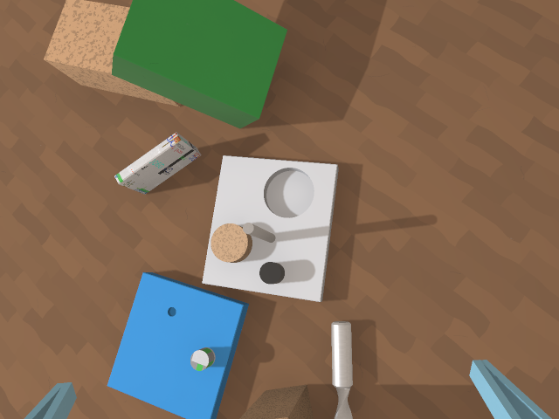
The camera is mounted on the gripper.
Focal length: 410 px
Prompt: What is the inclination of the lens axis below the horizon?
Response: 75 degrees.

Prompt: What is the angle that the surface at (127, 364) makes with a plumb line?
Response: 90 degrees.

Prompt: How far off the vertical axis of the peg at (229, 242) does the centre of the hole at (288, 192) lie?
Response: 0.053 meters.

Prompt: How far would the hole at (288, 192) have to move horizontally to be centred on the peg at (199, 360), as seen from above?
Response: 0.126 meters.

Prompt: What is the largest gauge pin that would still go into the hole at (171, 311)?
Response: 0.007 meters.

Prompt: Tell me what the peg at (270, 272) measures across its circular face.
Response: 0.014 meters.

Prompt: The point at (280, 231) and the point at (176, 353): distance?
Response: 0.111 meters.

